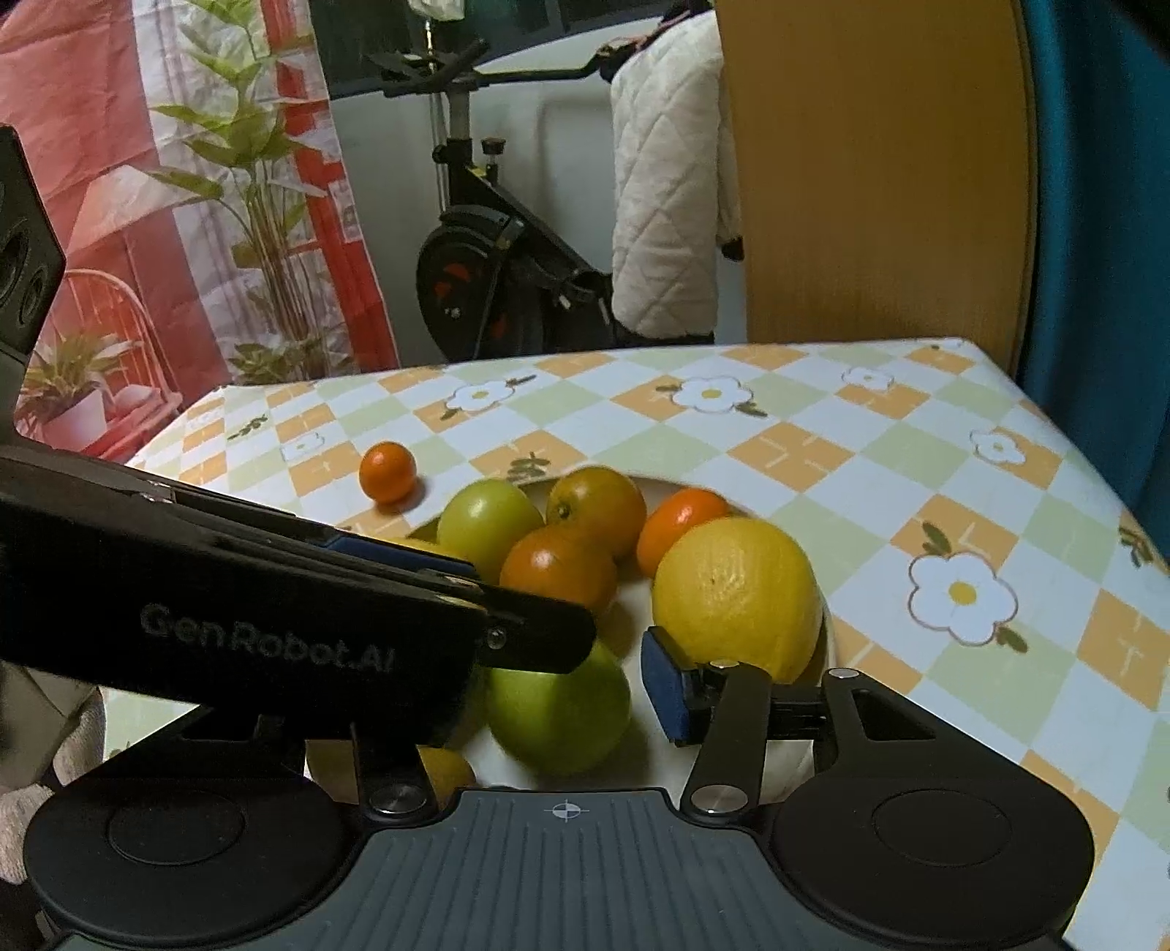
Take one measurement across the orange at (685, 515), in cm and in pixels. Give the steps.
Real span ≈ 4.0 cm
Edge pixels: (636, 557), (714, 492)
Apparent span = √((714 − 636)² + (557 − 492)²) = 102 px
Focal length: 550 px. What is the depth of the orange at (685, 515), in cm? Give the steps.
Distance = focal length × real span ÷ apparent span = 550 × 4.0 ÷ 102 = 21.6 cm
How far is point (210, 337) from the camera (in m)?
0.853
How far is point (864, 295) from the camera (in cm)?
45.3
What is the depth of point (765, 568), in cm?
15.3
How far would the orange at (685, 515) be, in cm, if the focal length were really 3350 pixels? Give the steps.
Distance = focal length × real span ÷ apparent span = 3350 × 4.0 ÷ 102 = 131.4 cm
